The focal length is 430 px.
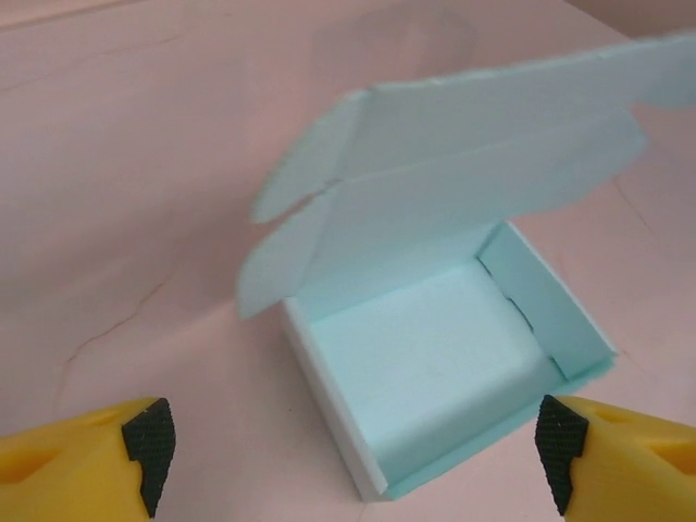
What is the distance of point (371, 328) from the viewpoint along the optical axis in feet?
0.847

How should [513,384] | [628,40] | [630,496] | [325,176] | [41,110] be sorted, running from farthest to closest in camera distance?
[628,40] > [41,110] > [513,384] > [325,176] > [630,496]

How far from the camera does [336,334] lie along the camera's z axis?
252 mm

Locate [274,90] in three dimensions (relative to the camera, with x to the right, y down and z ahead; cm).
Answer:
(-6.4, -14.6, 36.8)

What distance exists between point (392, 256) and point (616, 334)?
0.180 m

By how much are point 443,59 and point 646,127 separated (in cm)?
22.4

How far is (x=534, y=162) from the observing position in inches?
7.05

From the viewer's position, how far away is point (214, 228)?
280 millimetres

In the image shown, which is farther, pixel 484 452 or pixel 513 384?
pixel 513 384

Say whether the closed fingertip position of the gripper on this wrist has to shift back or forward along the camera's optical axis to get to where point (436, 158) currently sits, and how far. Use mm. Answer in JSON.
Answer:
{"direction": "forward", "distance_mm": 46}

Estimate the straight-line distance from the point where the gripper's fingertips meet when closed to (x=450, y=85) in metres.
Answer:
0.083

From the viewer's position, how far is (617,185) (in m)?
0.379

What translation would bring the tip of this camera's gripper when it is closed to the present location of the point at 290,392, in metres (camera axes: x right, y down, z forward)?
(-0.033, 0.036, 0.137)

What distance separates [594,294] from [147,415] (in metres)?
0.309

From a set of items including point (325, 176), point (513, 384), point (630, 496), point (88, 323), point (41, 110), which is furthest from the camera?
point (41, 110)

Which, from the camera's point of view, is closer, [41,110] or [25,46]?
[41,110]

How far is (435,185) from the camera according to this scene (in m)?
0.160

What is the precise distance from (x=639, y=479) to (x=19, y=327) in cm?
27.1

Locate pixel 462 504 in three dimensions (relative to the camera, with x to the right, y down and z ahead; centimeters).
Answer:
(5.8, 12.3, 21.4)

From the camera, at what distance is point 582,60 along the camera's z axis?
12.1 cm

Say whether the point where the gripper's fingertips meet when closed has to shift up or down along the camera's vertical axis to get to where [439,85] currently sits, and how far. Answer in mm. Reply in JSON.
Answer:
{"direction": "up", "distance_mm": 77}

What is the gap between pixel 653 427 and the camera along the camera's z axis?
0.242 ft

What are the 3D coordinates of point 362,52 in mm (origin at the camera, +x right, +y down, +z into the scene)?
(14, -208, 425)

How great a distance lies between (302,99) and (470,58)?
206mm

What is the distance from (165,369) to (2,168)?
0.601 feet

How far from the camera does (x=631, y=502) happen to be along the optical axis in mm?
65

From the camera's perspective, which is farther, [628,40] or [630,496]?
[628,40]
